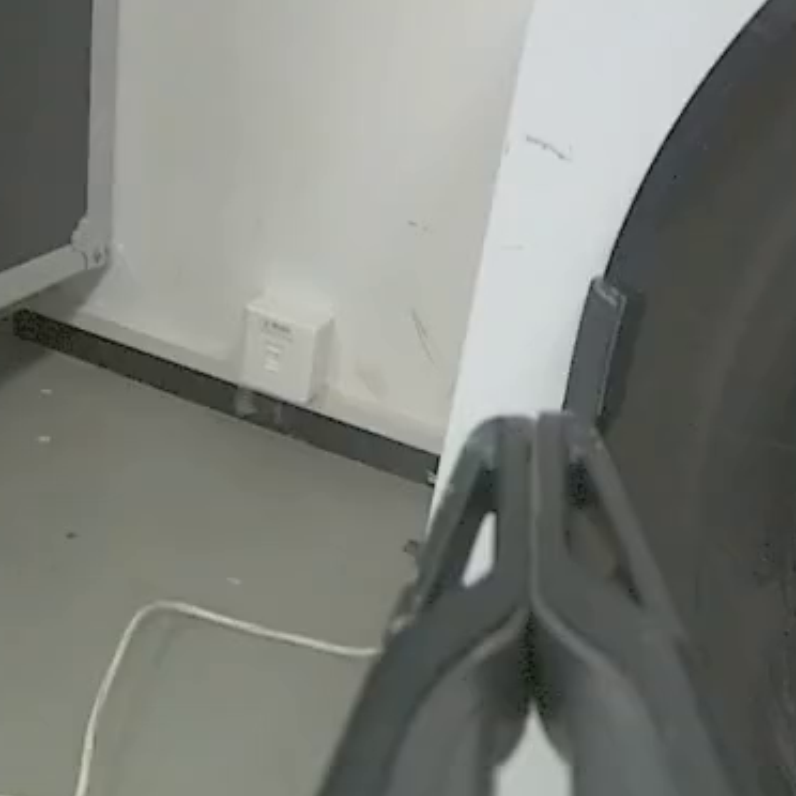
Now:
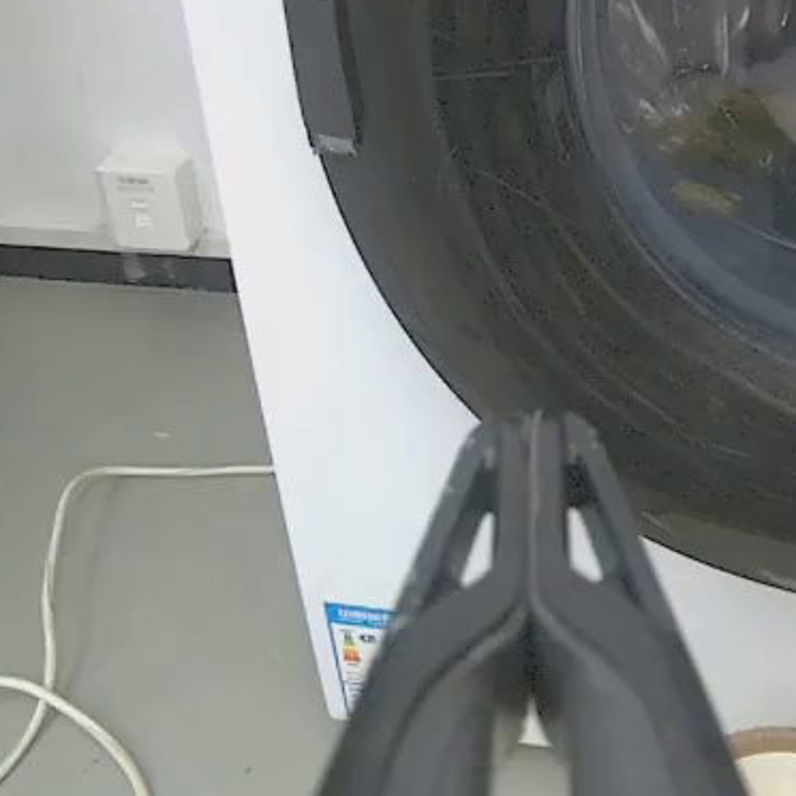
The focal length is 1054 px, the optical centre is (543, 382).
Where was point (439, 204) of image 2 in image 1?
[668, 514]
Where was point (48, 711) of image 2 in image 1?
out of view
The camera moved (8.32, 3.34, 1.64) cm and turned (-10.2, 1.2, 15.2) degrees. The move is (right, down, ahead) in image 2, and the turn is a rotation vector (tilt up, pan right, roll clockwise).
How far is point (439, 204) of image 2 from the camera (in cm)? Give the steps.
In image 1: (668, 514)
Lens distortion: small
Without the rotation = (668, 514) rotated by (10.2, -1.2, -15.2) degrees = (651, 293)
Parallax in x = 651 - 439 = 212 px
Pixels from centre = 651 - 543 = 108 px
Depth = (focal length * move right - pixels from centre * move ahead) / parallax = (1054 * 8.32 - 108 * 1.64) / 212 = (8769.28 - 177.12) / 212 = 8592.16 / 212 = 40.5 cm
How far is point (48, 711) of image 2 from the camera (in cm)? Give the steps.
In image 1: out of view, so can't triangulate
Depth by eye ~ 71.6 cm
